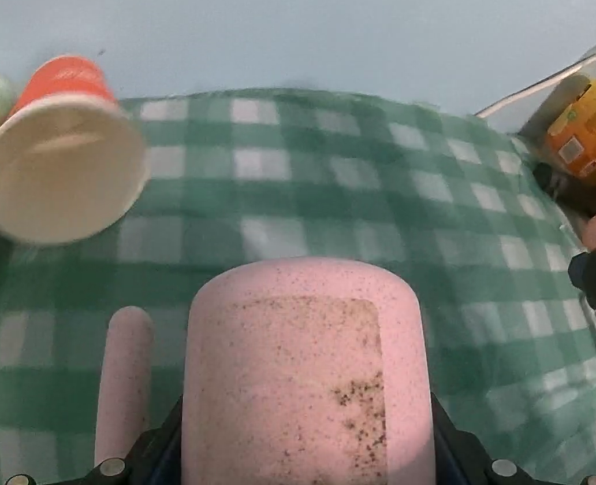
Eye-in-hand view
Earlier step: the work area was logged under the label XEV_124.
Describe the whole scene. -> A speckled pink gripper with dark marks reaches in from the bottom of the view, over a green and white checked cloth. A cup lies on its side at the left, and an orange package and some dark objects are partly visible at the right. A plain pale blue-grey surface runs across the top.
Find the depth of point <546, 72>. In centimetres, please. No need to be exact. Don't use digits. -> thirty-one centimetres
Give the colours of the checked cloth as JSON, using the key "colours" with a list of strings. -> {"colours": ["green", "white"]}
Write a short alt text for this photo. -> Pink gripper above a checked tablecloth
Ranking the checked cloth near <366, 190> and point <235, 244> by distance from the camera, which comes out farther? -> the checked cloth near <366, 190>
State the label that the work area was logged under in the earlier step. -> The work area was logged under the label XEV_124.
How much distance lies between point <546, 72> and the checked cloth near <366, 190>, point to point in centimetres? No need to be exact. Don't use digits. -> thirty centimetres
